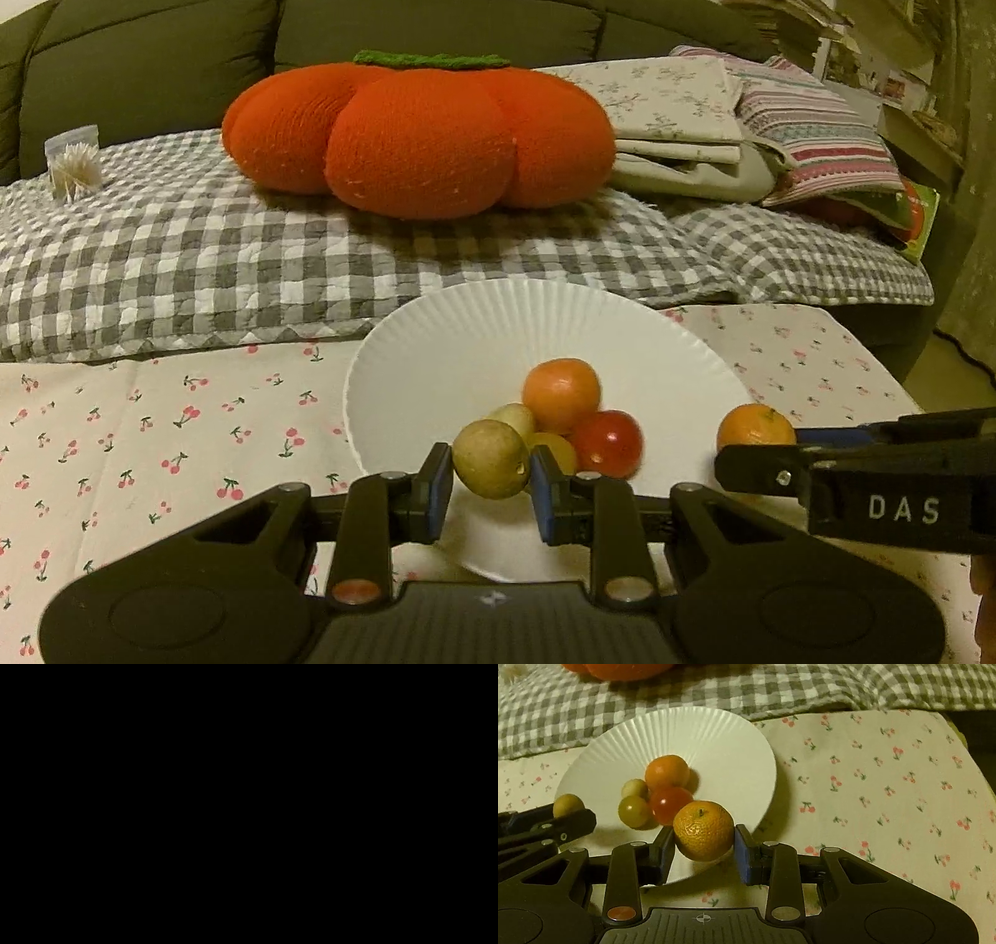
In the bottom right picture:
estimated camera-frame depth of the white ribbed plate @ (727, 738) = 27.7 centimeters
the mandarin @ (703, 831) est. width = 2.9 centimeters
